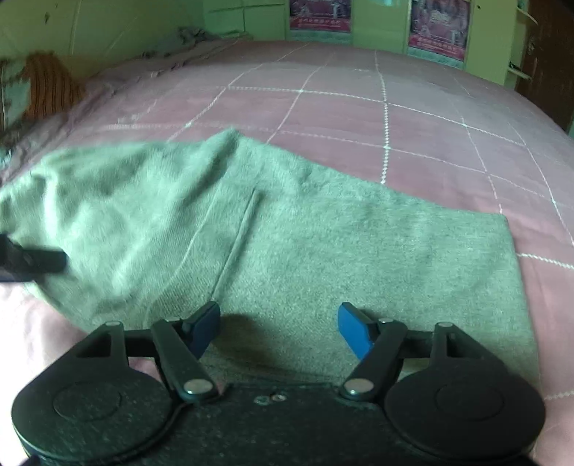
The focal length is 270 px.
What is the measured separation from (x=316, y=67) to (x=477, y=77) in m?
0.830

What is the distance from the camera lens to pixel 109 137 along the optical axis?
15.69 inches

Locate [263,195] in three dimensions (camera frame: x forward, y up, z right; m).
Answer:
(0.238, 0.033, -0.021)

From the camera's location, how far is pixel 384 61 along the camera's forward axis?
0.759 metres

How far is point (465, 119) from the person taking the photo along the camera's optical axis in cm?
41.7

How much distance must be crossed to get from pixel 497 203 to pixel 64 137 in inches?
33.04

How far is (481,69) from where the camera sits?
115.7 cm

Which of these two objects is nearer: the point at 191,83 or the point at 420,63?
the point at 191,83

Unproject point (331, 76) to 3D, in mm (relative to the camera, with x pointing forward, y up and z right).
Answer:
(564, 372, 106)

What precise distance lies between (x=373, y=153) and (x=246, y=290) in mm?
236

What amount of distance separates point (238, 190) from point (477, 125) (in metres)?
0.479

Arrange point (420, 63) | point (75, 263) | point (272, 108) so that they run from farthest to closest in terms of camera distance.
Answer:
point (420, 63)
point (272, 108)
point (75, 263)

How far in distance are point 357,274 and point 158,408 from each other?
158mm

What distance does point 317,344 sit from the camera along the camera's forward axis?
0.493 ft

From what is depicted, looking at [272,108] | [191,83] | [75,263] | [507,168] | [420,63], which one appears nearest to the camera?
[75,263]

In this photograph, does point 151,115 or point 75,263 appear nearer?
point 75,263

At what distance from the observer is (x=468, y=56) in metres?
1.137

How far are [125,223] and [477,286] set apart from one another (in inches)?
12.27

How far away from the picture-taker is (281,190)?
9.61 inches

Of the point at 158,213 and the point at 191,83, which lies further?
the point at 191,83

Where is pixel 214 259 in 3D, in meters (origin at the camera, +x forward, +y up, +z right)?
(0.194, -0.019, -0.053)

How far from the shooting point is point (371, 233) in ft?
0.672

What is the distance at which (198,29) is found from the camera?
3.343 feet
